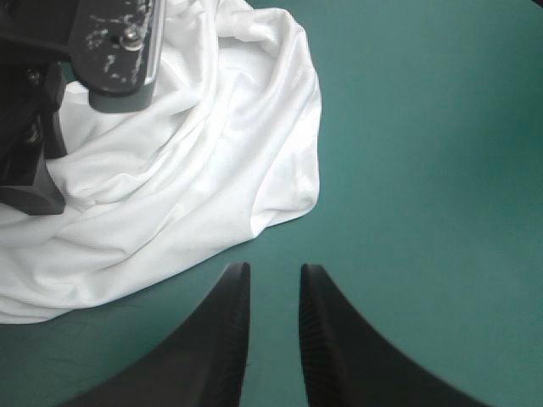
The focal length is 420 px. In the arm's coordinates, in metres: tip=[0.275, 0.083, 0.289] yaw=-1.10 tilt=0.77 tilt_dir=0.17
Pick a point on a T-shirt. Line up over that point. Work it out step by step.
T-shirt: at (187, 169)
Spot straight below the gripper: (191, 322)
Offset right in the picture ≈ -0.014 m
Offset up in the picture ≈ 0.117 m
Picture right, in the arm's axes = (cos(yaw), sin(yaw)) = (cos(-1.10), sin(-1.10)) = (0.454, -0.891)
Picture up, in the arm's axes = (-sin(yaw), cos(yaw)) = (0.891, 0.454)
Move = offset right × picture right + offset up × picture up = -0.014 × (0.454, -0.891) + 0.117 × (0.891, 0.454) = (0.098, 0.066) m
New position = tip + move = (0.275, 0.083) + (0.098, 0.066) = (0.373, 0.149) m
Distance to move = √(0.098² + 0.066²) = 0.118 m
Already lined up (within 0.02 m)? 0.118 ≥ 0.02, so no
